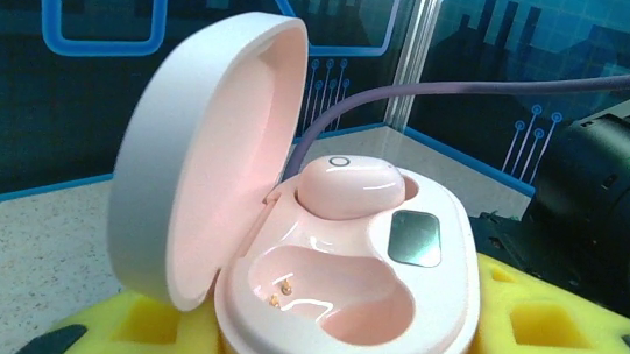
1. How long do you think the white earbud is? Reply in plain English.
It's 2.1 centimeters long.
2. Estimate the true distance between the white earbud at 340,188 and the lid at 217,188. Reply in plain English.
They're about 2.2 centimeters apart.
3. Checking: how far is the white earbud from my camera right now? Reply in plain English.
Roughly 8.4 centimeters from the viewpoint.
